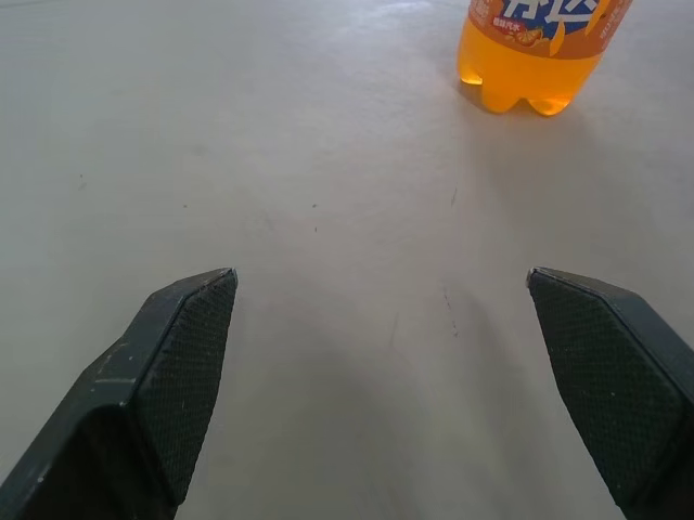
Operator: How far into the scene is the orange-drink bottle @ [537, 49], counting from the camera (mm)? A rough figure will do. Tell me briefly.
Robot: Roughly 160 millimetres.
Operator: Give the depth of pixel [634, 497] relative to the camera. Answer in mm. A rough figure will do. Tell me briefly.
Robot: Close to 64 millimetres.
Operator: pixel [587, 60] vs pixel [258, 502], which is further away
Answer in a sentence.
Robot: Pixel [587, 60] is farther.
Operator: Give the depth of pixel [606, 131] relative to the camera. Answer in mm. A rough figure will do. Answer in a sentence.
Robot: It's about 186 millimetres away.
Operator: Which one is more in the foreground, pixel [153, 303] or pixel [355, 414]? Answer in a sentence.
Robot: The closer one is pixel [153, 303].
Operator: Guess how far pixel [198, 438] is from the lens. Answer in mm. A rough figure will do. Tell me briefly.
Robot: About 75 millimetres.
